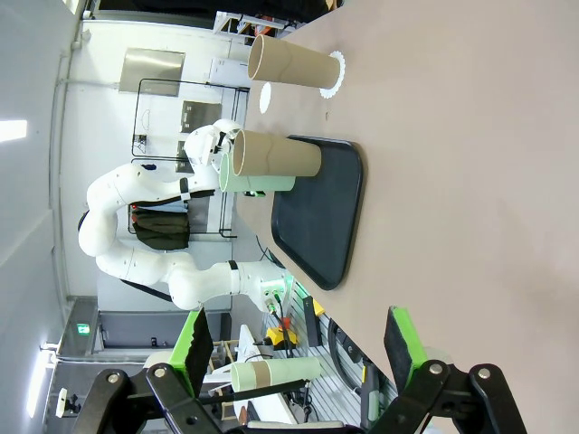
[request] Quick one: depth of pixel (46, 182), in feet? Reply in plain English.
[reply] About 10.4ft from the camera.
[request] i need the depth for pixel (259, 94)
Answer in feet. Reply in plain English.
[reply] Close to 3.3ft.
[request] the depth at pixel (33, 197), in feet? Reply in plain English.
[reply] It's about 9.2ft away.
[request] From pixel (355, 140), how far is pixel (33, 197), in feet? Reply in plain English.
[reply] 12.3ft or so.
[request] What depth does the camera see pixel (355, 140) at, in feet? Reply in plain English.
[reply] Estimated at 1.7ft.
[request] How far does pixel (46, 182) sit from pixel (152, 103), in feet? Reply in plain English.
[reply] Just about 5.5ft.
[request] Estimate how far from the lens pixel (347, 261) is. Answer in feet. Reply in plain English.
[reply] It's about 1.8ft away.
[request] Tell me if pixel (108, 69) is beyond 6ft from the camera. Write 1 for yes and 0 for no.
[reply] 1
